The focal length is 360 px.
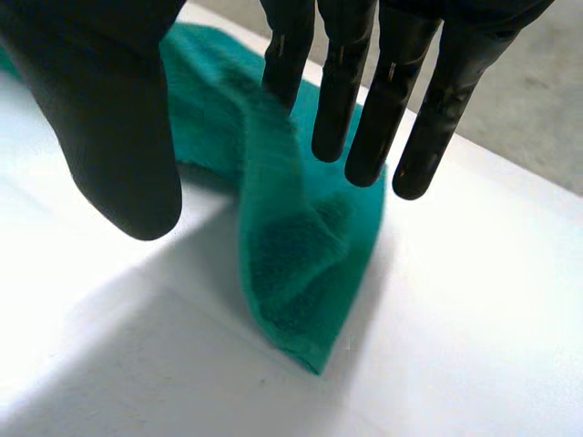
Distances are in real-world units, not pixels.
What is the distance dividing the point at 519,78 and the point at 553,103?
58mm

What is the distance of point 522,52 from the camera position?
494mm

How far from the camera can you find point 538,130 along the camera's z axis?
0.522m

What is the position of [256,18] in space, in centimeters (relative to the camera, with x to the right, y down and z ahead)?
(-5.6, -34.7, 62.7)

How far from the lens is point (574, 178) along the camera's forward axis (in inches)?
20.78

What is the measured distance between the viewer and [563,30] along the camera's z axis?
467 mm

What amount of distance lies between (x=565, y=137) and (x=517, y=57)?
0.135m

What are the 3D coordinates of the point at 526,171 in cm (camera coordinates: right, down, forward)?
(35.7, -6.6, 53.4)

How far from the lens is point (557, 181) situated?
1.760ft

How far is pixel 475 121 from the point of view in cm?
55.1

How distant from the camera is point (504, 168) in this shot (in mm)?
508

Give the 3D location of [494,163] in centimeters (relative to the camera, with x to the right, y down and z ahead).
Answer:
(29.7, -7.5, 51.4)

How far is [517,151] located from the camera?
21.38 inches

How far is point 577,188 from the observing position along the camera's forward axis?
530mm
